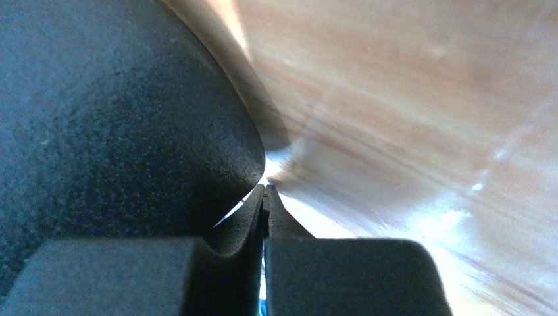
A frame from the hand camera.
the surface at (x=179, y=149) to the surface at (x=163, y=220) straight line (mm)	24
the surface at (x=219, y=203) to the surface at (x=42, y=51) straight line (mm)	67
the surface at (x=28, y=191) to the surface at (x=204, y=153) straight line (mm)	46
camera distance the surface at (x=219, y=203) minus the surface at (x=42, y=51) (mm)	39
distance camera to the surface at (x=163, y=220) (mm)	92
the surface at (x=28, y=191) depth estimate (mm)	68
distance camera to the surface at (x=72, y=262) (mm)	32
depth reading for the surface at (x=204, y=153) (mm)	95
